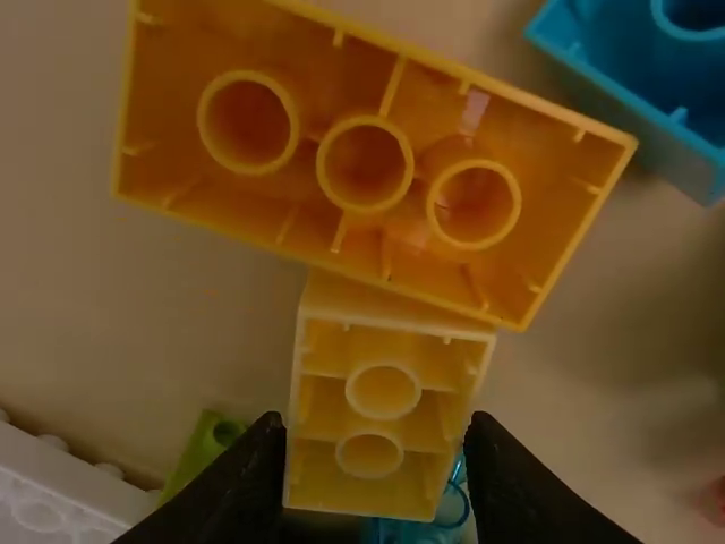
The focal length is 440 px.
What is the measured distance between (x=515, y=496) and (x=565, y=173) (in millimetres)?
48

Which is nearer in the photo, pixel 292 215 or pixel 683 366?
pixel 292 215

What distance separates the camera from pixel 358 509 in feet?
0.289

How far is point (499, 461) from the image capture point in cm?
7.2

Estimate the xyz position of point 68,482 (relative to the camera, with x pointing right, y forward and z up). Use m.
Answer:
(-0.075, 0.108, -0.051)

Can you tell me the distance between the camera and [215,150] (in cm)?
6.0

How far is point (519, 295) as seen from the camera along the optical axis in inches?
2.75

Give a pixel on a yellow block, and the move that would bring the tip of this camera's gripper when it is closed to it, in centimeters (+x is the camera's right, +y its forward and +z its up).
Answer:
(381, 421), offset (0.1, -1.2, 0.7)

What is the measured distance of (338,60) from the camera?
0.064 meters

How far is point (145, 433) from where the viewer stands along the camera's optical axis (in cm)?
11.7

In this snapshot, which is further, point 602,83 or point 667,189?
point 667,189

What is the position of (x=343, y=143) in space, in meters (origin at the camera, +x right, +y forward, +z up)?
(-0.004, 0.065, 0.020)

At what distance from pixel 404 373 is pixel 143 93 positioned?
5.9 centimetres

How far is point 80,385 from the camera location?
0.359 feet

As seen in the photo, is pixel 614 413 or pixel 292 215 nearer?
pixel 292 215

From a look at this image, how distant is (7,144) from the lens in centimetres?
8.1

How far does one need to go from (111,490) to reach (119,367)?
34 millimetres

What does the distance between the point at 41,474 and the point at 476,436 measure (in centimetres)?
10.4
